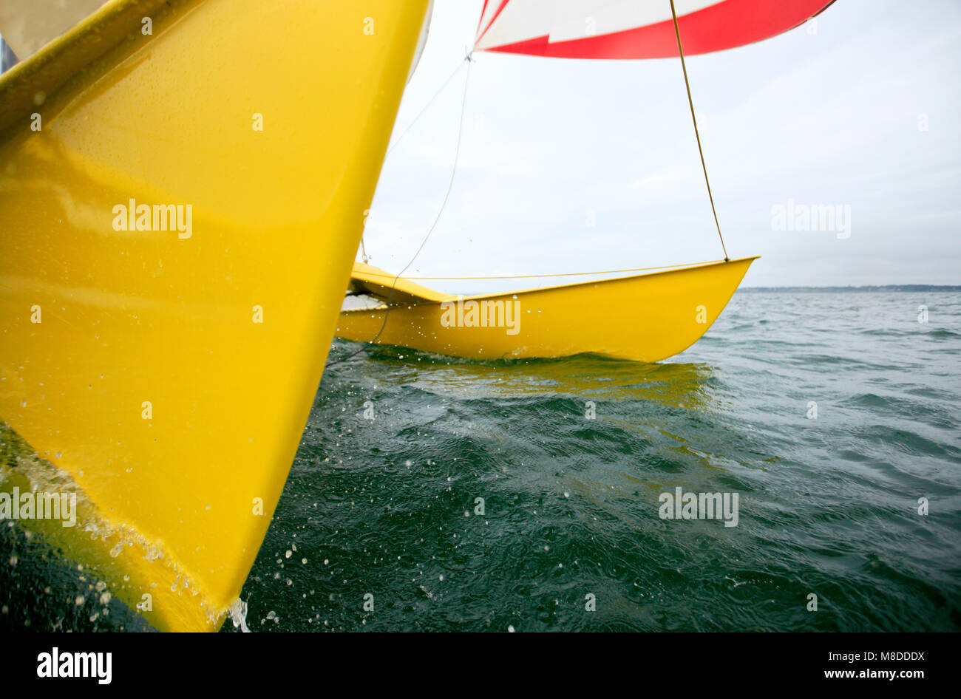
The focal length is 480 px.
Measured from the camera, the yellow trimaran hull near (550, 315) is 331.7 cm away.
